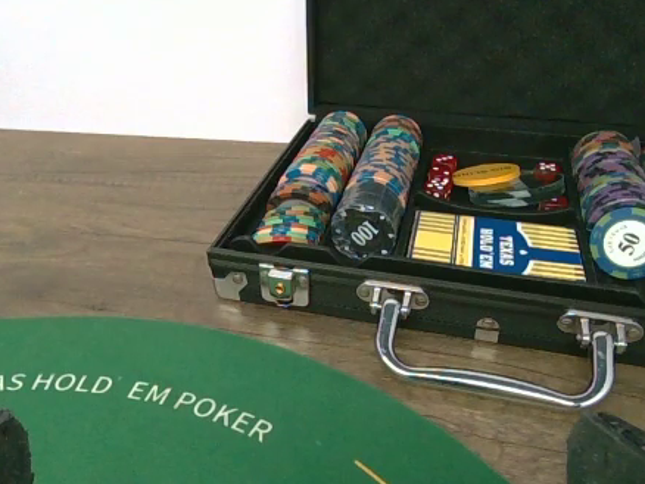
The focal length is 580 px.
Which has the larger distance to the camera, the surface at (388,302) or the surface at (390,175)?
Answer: The surface at (390,175).
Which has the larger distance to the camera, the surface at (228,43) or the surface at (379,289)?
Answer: The surface at (228,43).
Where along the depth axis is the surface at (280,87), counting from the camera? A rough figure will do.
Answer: Roughly 488 mm.
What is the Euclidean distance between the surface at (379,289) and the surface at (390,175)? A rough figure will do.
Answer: Roughly 99 mm.
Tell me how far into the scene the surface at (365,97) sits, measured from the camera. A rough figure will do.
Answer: Roughly 457 mm.
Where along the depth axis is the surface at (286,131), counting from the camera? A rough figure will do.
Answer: Roughly 508 mm.
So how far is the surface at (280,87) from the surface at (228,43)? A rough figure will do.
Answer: Roughly 56 mm.
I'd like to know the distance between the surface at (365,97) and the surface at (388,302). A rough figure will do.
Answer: Roughly 225 mm.
